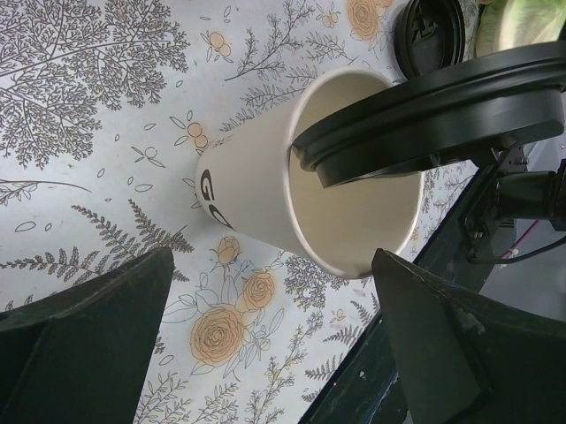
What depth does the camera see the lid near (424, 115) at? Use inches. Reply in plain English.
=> About 3.5 in from the camera.
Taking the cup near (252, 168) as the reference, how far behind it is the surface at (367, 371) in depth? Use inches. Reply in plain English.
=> About 7.5 in.
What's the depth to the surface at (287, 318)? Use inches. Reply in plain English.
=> Maybe 10.5 in.
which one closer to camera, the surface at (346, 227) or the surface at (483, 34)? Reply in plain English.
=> The surface at (346, 227) is nearer the lens.
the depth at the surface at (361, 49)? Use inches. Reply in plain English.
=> I'd estimate 11.9 in.
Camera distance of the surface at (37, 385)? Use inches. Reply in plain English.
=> About 2.6 in.
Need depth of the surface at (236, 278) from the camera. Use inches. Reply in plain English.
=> About 9.4 in.
